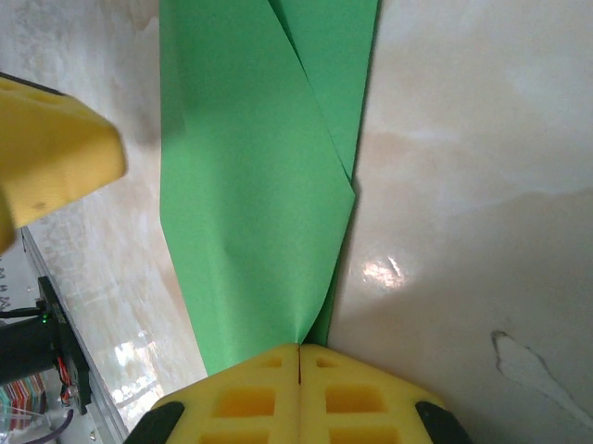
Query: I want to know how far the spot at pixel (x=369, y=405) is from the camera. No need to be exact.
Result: 7 cm.
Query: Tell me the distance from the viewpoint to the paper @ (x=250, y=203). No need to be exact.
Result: 10 cm.
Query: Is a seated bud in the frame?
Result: No.
